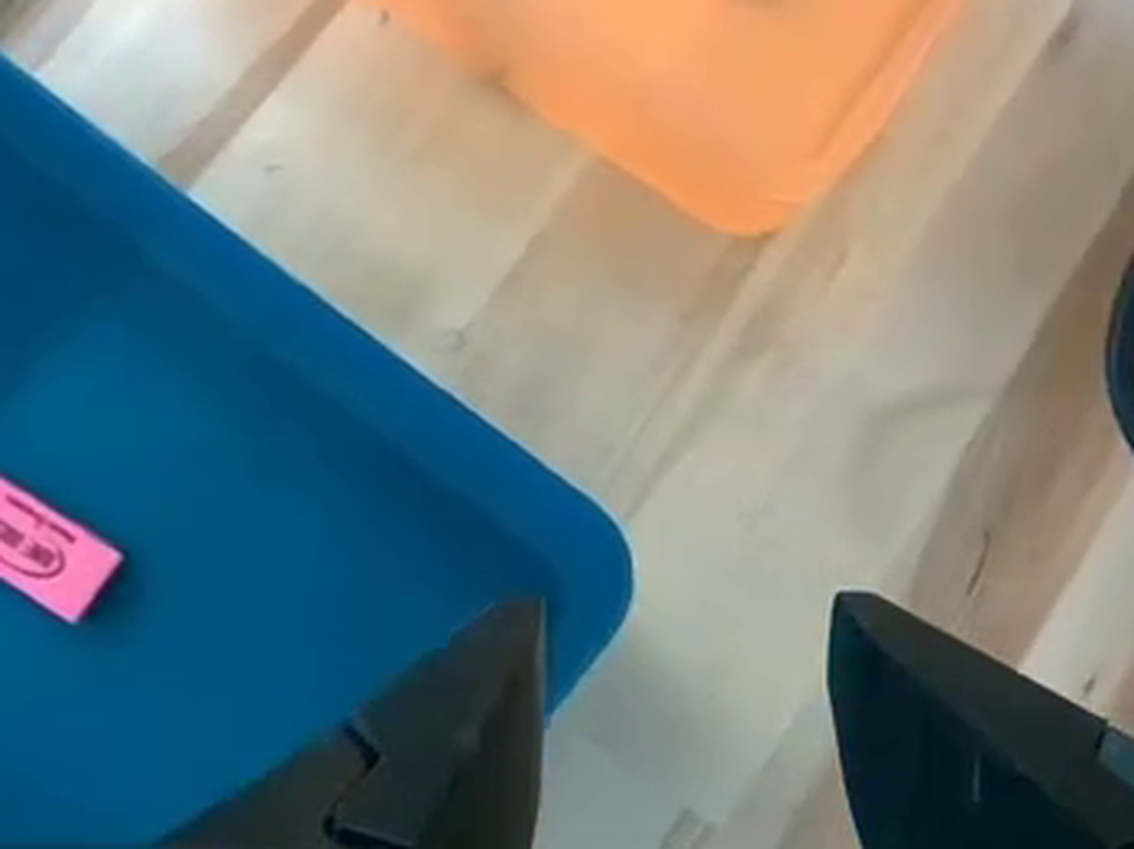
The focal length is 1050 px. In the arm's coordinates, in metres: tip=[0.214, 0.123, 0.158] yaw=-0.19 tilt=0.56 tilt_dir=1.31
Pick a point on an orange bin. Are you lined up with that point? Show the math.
Orange bin: pixel (727, 79)
Where the gripper would land: (624, 673)
Offset right in the picture ≈ 0.032 m
Offset up in the picture ≈ 0.174 m
Picture right, in the arm's axes = (cos(yaw), sin(yaw)) = (cos(-0.19), sin(-0.19)) = (0.982, -0.189)
Picture up, in the arm's axes = (-sin(yaw), cos(yaw)) = (0.189, 0.982)
Move = offset right × picture right + offset up × picture up = 0.032 × (0.982, -0.189) + 0.174 × (0.189, 0.982) = (0.064, 0.165) m
New position = tip + move = (0.214, 0.123) + (0.064, 0.165) = (0.278, 0.288) m
Distance to move = √(0.064² + 0.165²) = 0.177 m
Lined up (within 0.02 m)? 0.177 ≥ 0.02, so no
